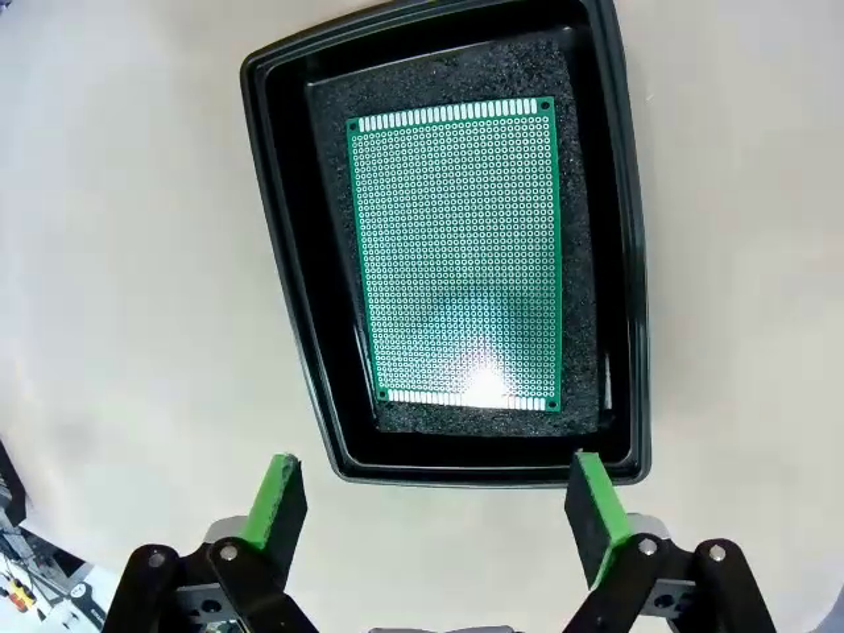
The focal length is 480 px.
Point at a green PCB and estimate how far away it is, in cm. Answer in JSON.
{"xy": [455, 183], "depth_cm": 17.0}
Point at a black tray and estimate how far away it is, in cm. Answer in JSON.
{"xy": [388, 33], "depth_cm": 14.6}
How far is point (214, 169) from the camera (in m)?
0.21
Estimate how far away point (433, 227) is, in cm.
17.8
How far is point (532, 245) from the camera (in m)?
0.17
